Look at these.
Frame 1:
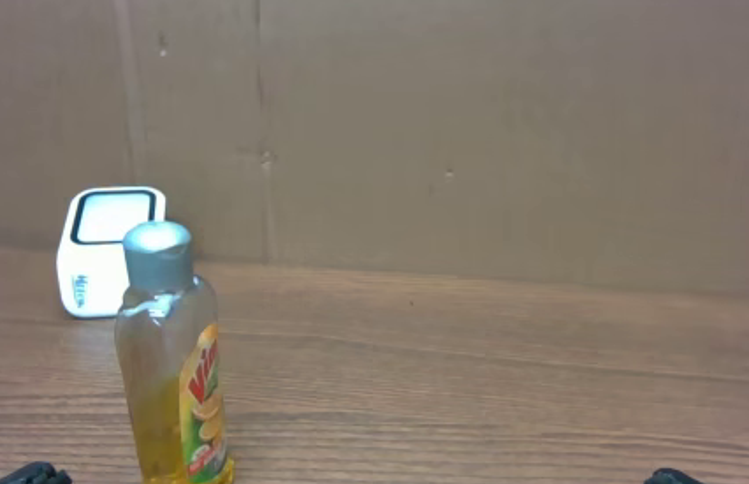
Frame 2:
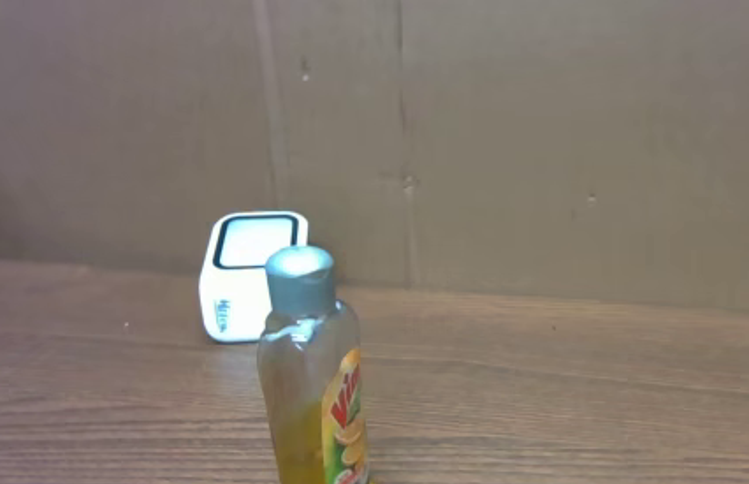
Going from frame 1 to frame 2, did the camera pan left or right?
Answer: left
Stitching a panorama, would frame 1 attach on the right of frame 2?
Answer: yes
